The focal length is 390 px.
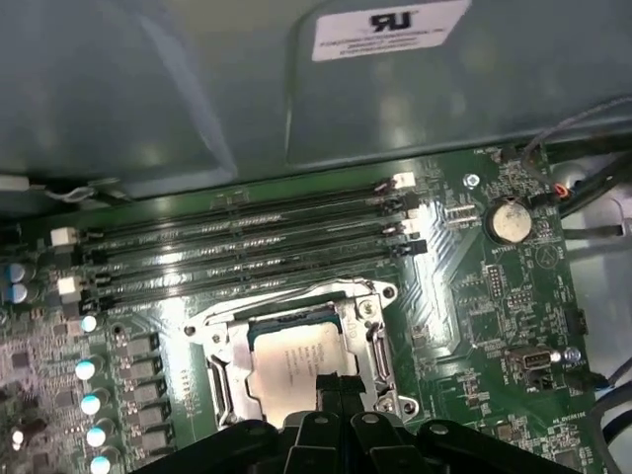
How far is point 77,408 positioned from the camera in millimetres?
175

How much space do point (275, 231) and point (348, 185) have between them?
0.04m

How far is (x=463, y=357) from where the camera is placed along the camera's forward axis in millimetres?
192

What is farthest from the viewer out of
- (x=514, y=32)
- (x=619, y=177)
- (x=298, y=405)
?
(x=619, y=177)

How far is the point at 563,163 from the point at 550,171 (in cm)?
2.5

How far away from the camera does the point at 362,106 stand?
121 millimetres

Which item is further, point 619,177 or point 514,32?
point 619,177

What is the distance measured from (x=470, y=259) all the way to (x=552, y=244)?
0.04 m

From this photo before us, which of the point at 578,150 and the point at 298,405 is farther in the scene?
the point at 578,150

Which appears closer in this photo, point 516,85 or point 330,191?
point 516,85

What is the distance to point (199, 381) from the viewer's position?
0.591ft

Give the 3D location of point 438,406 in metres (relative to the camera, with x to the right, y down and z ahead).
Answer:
(0.060, 0.081, 0.190)

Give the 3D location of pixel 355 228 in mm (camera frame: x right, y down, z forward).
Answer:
(19, -6, 188)

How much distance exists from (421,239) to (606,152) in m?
0.14

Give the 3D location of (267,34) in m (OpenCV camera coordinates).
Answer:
(-0.009, -0.040, 0.074)

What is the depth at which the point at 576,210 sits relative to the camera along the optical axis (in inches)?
8.40

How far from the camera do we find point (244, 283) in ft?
0.60

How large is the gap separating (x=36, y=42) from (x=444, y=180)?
171 mm

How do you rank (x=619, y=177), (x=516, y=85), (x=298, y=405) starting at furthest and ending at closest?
(x=619, y=177) → (x=298, y=405) → (x=516, y=85)

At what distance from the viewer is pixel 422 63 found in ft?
0.32

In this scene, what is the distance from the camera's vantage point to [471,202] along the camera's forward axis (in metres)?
0.20

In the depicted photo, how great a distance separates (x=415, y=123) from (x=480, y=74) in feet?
0.13

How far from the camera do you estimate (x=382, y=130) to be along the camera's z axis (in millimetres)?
151
